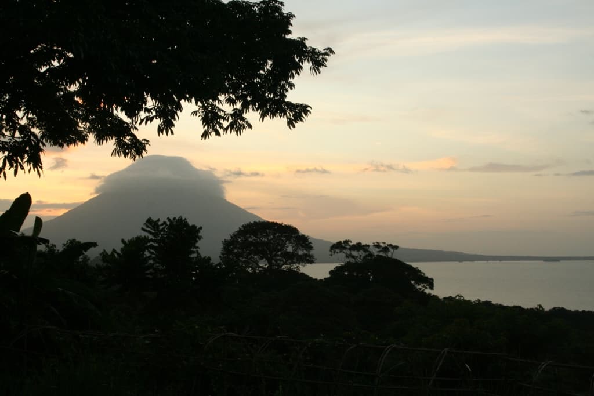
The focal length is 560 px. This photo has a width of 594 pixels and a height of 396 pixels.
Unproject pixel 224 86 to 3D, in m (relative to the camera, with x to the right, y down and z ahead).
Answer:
(-1.36, -2.11, 10.48)

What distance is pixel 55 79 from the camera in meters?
9.25

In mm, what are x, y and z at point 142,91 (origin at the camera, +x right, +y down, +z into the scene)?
(-2575, -1778, 9250)

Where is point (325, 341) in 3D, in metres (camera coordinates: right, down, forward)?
(0.30, 1.51, 5.85)

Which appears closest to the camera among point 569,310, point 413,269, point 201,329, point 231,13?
point 201,329

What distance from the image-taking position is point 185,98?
9500mm

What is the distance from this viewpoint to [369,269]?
4500 cm

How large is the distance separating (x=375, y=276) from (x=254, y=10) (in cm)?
3588

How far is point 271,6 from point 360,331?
6437mm

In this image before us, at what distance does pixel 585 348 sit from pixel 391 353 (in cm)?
1270

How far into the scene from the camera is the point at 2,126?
11.6 metres

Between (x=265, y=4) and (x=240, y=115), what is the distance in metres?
2.34

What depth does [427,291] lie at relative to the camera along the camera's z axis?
150ft

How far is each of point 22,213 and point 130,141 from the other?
4.36 metres

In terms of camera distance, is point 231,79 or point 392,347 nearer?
point 392,347

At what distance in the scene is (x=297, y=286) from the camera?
108 ft

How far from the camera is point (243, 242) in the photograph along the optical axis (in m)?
47.3

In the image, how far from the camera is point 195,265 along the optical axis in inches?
742

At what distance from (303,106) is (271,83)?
800mm

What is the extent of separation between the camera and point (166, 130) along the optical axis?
10.3 metres

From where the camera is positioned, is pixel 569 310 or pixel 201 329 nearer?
pixel 201 329

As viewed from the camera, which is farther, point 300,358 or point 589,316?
point 589,316

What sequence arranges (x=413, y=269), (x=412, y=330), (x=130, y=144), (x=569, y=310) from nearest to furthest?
(x=130, y=144), (x=412, y=330), (x=413, y=269), (x=569, y=310)
